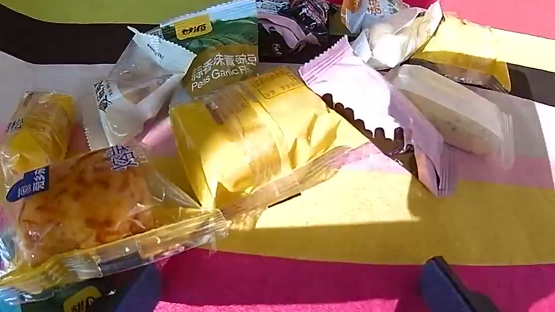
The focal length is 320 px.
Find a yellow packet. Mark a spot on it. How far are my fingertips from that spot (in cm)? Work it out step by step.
Where the fingertips would meet: at (291, 257), depth ≈ 13.1 cm
Yellow packet: at (260, 140), depth ≈ 10.8 cm
Ahead = object depth - fingertip depth = 10.8 - 13.1 = -2.3 cm
Right of the fingertips ≈ -1.1 cm
Down from the fingertips ≈ -4.7 cm
Distance = sqrt(ahead^2 + right^2 + down^2) = sqrt((-2.3)^2 + (-1.1)^2 + (-4.7)^2) = 5.3 cm
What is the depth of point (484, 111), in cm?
14.5
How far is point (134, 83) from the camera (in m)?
0.145
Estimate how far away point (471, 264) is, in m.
0.113
